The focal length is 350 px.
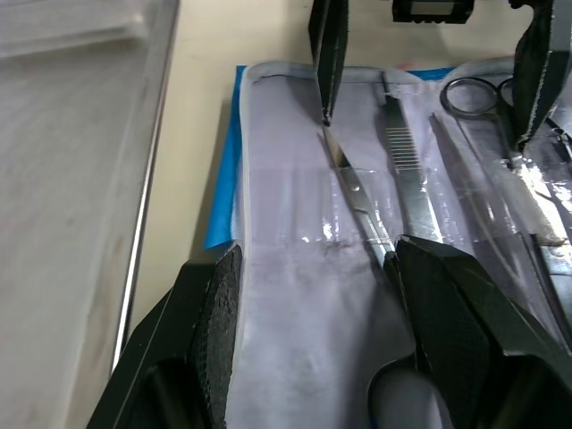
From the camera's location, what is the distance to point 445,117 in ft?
0.47

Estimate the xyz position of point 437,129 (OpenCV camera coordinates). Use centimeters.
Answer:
(6.0, -3.4, 14.0)

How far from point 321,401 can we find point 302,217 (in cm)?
5.5

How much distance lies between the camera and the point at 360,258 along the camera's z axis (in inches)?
4.27

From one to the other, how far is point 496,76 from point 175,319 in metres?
0.16

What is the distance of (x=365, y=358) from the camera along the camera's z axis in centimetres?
9.3

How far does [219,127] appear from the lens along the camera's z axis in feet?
0.55

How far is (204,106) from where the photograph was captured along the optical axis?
0.18 meters

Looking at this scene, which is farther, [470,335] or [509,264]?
[509,264]

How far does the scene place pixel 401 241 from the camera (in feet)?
0.30

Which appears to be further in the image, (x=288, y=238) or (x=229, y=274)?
(x=288, y=238)

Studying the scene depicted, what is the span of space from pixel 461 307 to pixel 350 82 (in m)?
0.12

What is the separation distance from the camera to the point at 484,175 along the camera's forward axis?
124mm

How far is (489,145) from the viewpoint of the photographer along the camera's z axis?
13.3cm

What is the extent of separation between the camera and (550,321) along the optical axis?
0.09m

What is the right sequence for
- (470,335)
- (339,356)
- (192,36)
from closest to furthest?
(470,335) → (339,356) → (192,36)

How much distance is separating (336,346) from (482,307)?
43mm

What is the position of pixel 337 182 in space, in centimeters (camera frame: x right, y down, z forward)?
(1.8, -1.1, 12.6)

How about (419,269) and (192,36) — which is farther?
(192,36)

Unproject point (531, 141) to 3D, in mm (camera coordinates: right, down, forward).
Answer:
(90, -27, 129)

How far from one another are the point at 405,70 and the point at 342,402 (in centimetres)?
14.9

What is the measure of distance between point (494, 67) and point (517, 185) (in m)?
0.07

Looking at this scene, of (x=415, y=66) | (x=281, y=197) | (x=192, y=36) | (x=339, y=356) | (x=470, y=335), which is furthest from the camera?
(x=192, y=36)
